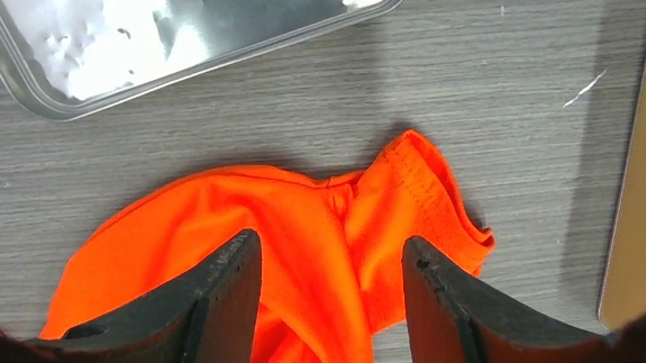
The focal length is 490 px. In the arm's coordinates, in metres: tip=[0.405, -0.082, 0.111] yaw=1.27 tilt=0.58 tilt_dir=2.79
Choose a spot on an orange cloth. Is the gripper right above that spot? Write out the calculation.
Orange cloth: pixel (336, 224)
Where the gripper would land: (326, 164)
Error right in the image ≈ 0.004 m
Error up in the image ≈ -0.024 m
Image right, in the arm's axes = (cos(yaw), sin(yaw)) = (cos(1.27), sin(1.27)) = (0.296, 0.955)
Image up, in the arm's axes = (-sin(yaw), cos(yaw)) = (-0.955, 0.296)
Move = error right * image right + error up * image up = 0.004 * (0.296, 0.955) + (-0.024) * (-0.955, 0.296) = (0.024, -0.003) m
Target = tip + move = (0.405, -0.082) + (0.024, -0.003) = (0.429, -0.085) m
Length of the move = sqrt(0.024^2 + (-0.003)^2) = 0.024 m
Lined up (within 0.02 m)? 0.024 >= 0.02, so no
